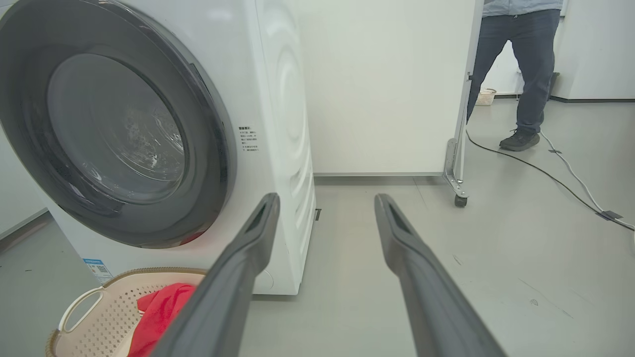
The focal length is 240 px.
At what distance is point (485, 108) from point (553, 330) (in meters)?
2.357

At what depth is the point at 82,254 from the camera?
0.612 meters

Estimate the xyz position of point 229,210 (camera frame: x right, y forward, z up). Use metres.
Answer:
(-0.174, 0.488, -0.033)

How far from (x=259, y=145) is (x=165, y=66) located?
0.545 ft

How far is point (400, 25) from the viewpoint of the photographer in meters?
0.754

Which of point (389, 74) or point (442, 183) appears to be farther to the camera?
point (442, 183)

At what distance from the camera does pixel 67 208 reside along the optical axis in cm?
49.4

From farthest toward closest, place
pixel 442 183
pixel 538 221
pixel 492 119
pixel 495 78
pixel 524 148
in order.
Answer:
pixel 495 78 > pixel 492 119 > pixel 524 148 > pixel 442 183 > pixel 538 221

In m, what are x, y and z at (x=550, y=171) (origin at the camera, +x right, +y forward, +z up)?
(1.109, 1.084, 0.108)

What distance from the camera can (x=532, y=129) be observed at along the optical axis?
1.300 m

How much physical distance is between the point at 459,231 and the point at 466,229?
0.093 ft

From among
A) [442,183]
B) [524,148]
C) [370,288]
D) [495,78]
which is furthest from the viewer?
[495,78]

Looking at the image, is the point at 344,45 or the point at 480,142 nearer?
the point at 344,45

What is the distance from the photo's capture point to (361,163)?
3.407 ft

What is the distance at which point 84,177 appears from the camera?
495 millimetres

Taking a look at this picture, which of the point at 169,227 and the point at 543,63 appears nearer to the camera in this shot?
the point at 169,227

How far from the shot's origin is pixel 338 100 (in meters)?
0.910

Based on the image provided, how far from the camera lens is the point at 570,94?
2.102 metres

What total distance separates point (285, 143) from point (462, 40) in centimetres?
70.2

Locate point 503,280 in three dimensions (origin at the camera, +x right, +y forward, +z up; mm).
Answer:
(494, 611, -227)

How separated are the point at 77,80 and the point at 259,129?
1.076 feet

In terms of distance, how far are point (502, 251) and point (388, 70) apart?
2.262ft

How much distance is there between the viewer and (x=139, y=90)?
1.248 ft
